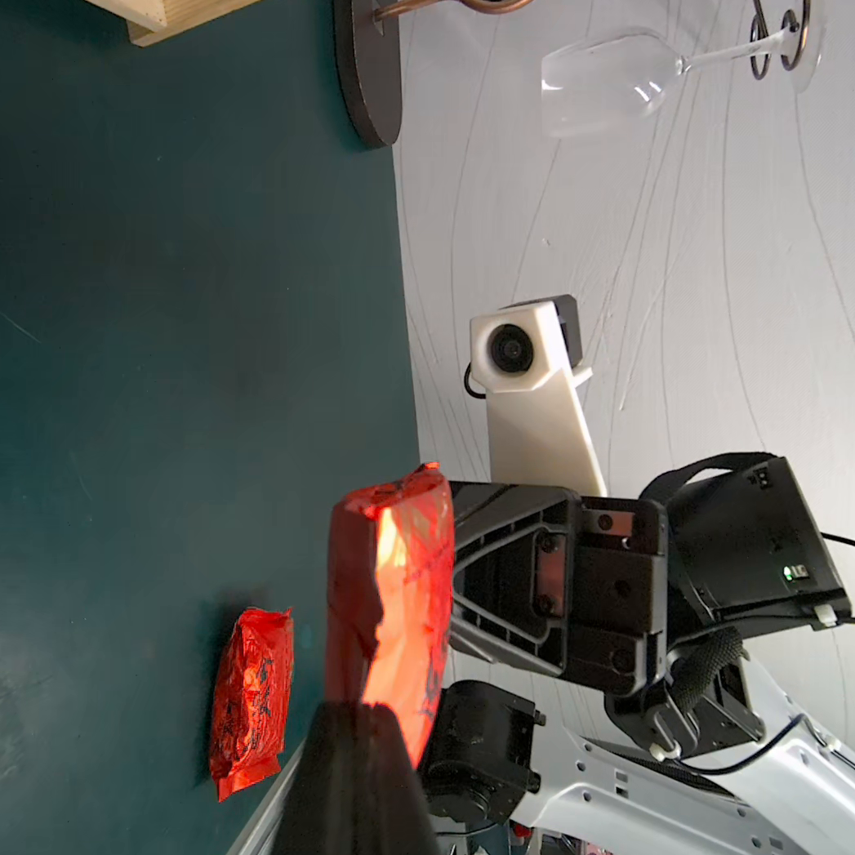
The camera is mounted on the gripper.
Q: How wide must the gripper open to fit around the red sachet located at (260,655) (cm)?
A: 4.4 cm
